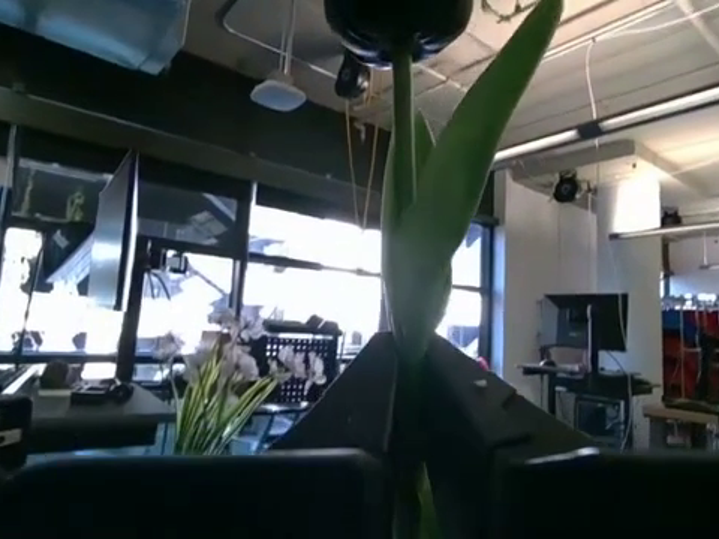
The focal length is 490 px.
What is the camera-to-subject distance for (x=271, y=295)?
3898 mm

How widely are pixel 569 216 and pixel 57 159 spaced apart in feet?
17.20

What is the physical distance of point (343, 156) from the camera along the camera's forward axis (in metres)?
4.27

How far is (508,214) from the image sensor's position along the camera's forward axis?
5.46 metres

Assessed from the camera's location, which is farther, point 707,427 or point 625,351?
point 625,351

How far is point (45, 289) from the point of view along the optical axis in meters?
3.00

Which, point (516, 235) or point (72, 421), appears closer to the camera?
point (72, 421)

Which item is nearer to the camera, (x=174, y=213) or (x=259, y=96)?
(x=259, y=96)

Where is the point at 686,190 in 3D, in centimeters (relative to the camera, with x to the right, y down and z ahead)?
(385.6, -92.7, 564.2)

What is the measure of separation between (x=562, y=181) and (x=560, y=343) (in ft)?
9.39

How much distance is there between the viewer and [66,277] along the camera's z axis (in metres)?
2.93

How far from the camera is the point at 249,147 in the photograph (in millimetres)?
3725

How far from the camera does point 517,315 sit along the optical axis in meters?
5.33

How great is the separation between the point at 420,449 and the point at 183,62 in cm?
388.2

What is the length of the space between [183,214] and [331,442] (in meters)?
3.72

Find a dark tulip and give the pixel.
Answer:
(400, 20)

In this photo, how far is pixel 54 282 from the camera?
9.726 feet

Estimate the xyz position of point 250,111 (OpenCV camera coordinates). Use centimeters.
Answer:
(-83.4, -121.3, 373.7)
